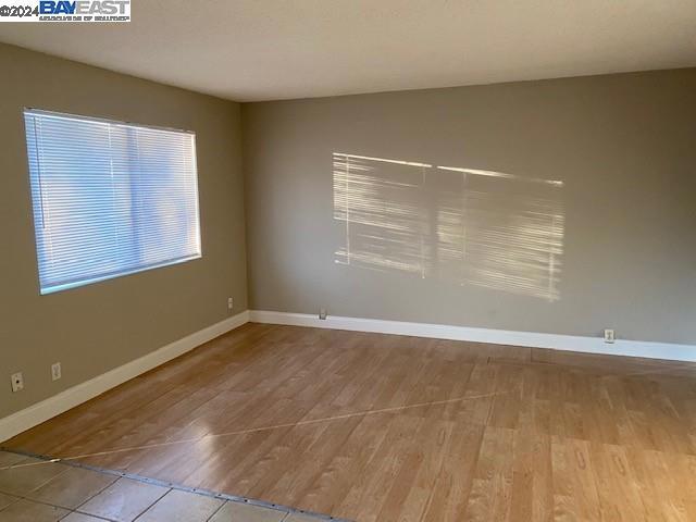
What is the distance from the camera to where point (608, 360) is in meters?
4.35

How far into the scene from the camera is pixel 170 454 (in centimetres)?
291

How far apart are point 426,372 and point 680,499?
6.48ft

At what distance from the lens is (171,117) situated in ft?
14.5

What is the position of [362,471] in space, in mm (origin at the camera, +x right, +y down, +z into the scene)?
(79, 1139, 2709)

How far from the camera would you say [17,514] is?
2.35 metres

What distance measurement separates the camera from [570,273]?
453 cm

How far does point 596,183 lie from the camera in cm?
438

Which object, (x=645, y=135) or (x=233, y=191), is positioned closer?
(x=645, y=135)

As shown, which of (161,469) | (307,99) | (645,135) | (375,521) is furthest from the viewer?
(307,99)

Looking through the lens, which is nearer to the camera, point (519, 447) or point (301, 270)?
point (519, 447)

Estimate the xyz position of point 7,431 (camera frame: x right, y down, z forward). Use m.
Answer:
(-2.08, 1.04, 3.06)

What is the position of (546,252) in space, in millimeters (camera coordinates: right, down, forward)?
(1812, -74, 4570)

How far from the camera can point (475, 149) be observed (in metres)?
4.69

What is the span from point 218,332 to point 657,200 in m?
4.27

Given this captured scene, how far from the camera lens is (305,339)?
5066 millimetres

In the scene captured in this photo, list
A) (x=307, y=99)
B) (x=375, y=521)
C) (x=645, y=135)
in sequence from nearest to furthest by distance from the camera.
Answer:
(x=375, y=521), (x=645, y=135), (x=307, y=99)

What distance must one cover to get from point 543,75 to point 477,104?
2.00ft

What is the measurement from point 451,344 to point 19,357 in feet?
11.6

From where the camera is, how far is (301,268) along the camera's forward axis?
549 centimetres

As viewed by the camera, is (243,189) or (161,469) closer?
(161,469)

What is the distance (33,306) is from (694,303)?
16.6 ft

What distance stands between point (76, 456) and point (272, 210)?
3.23 metres
